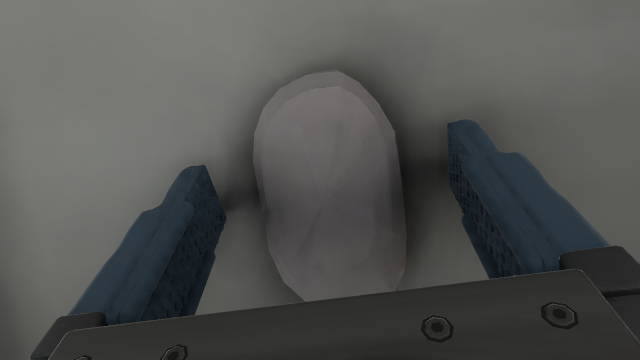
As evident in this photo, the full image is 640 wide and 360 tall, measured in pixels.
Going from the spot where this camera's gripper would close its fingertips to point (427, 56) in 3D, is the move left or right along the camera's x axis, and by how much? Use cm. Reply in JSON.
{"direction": "right", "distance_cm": 4.2}

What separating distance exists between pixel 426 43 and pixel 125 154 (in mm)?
143

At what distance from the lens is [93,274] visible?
0.592 feet

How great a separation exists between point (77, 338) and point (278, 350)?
40 mm

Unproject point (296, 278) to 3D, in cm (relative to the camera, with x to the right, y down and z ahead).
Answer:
(-0.9, 3.9, 15.1)

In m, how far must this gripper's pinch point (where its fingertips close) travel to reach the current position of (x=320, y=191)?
0.015

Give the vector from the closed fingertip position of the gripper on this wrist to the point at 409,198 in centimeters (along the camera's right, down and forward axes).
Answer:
(3.5, 1.0, 0.9)

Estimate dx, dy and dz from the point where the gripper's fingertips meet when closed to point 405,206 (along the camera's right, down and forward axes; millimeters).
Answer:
(34, 14, 9)

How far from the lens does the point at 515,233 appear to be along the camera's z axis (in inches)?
3.41

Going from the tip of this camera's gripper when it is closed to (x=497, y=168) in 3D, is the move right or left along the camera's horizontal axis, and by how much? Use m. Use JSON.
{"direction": "right", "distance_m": 0.047}

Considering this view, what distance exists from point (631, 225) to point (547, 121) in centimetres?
5.4

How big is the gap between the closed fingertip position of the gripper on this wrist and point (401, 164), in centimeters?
3.3

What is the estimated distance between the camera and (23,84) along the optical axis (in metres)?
0.177

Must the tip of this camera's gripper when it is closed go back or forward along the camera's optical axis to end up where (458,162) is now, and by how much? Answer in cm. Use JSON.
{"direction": "back", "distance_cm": 2.0}

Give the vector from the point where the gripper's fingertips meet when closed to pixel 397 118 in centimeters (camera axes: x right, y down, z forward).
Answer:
(3.0, -2.4, 0.7)

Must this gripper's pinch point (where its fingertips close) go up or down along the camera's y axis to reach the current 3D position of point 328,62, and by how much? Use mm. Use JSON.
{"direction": "up", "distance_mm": 48}

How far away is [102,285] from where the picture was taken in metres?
0.098

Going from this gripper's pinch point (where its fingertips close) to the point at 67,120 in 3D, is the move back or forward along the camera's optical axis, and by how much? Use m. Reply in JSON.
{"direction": "forward", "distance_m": 0.023}

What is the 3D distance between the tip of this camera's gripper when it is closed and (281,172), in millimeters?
20

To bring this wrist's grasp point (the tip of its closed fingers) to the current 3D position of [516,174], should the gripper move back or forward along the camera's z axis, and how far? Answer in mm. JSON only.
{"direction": "back", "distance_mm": 50}
